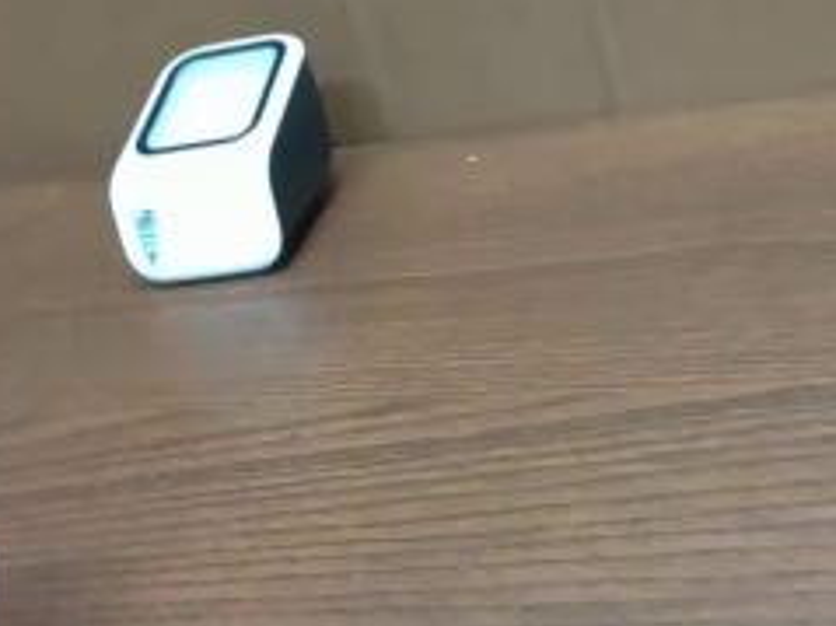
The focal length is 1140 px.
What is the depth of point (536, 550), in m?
0.36
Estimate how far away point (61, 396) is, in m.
0.52
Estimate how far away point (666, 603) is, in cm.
33.1
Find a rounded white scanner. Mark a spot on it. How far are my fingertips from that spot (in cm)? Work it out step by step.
Where the fingertips would meet: at (557, 579), depth ≈ 9.5 cm
Rounded white scanner: at (225, 162), depth ≈ 56.5 cm
Ahead = object depth - fingertip depth = 56.5 - 9.5 = 47.0 cm
Right of the fingertips ≈ -16.6 cm
Down from the fingertips ≈ -3.5 cm
Total distance = sqrt(ahead^2 + right^2 + down^2) = sqrt(47.0^2 + (-16.6)^2 + (-3.5)^2) = 50.0 cm
